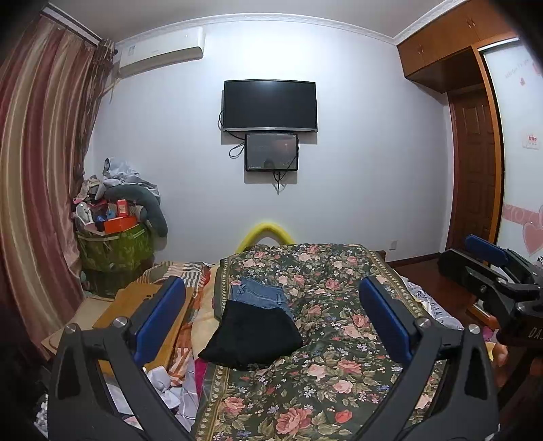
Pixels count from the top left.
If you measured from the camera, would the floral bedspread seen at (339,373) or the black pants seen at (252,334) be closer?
The floral bedspread
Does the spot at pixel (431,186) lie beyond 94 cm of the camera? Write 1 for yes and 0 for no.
1
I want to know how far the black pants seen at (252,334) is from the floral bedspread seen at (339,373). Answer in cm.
Approximately 26.0 cm
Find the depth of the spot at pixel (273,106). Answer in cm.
Approximately 142.8 cm
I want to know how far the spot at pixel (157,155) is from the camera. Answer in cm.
Approximately 148.9 cm
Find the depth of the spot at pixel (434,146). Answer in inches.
Approximately 66.3 in
